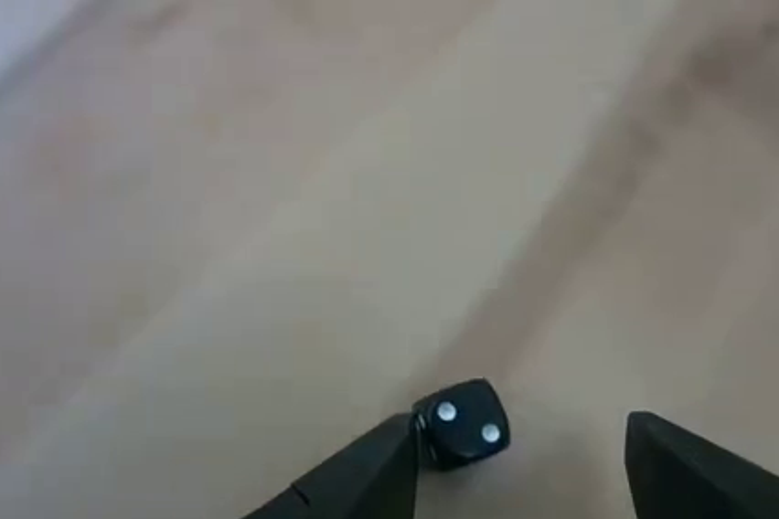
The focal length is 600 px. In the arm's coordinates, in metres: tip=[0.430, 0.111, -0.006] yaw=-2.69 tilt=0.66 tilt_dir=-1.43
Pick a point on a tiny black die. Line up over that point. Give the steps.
Tiny black die: at (463, 426)
Where the gripper would land: (516, 438)
Gap right in the picture ≈ -0.013 m
Gap up in the picture ≈ 0.001 m
Picture right, in the arm's axes = (cos(yaw), sin(yaw)) = (cos(-2.69), sin(-2.69)) = (-0.900, -0.436)
Picture up, in the arm's axes = (-sin(yaw), cos(yaw)) = (0.436, -0.900)
Move = gap right × picture right + gap up × picture up = -0.013 × (-0.900, -0.436) + 0.001 × (0.436, -0.900) = (0.012, 0.005) m
Goal = tip + move = (0.430, 0.111) + (0.012, 0.005) = (0.442, 0.116) m
Length of the move = √(0.012² + 0.005²) = 0.013 m
Already lined up (within 0.02 m)? 0.013 < 0.02, so yes
